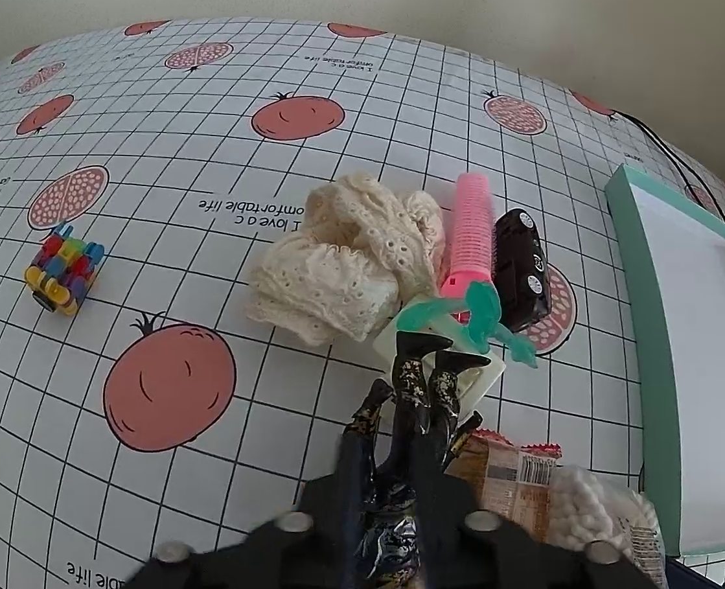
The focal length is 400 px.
pink roller (x, y) - (472, 230)
measured depth of the black toy car - 0.21m
